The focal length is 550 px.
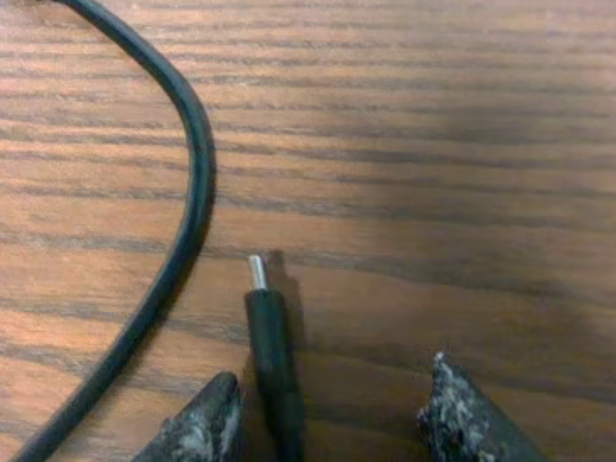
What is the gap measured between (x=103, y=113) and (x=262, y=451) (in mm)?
87

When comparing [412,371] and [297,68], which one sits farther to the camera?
[297,68]

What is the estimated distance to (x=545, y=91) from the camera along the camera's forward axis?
0.126 meters

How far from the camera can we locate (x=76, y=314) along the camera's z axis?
0.112 meters

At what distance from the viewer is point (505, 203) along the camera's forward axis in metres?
0.115

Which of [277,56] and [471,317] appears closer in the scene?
[471,317]

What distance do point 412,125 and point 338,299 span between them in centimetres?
4.5

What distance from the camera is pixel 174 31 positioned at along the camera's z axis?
144 mm

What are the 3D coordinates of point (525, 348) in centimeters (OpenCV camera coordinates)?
(4.1, 2.2, 10.1)

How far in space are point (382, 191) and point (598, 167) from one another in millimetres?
47

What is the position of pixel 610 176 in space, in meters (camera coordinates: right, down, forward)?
(0.065, -0.012, 0.115)

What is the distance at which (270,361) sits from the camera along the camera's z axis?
4.02 inches

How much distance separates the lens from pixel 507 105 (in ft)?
0.412

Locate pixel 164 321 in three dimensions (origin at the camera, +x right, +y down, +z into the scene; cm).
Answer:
(-2.8, 1.8, 11.0)

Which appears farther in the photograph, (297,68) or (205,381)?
(297,68)

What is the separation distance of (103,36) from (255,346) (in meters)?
0.095

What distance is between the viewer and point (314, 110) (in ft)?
0.424

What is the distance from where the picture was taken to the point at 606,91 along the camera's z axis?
0.125m

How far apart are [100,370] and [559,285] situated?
0.090m

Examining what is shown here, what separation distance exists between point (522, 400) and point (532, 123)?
6.2cm

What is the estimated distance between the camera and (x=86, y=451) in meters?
0.100
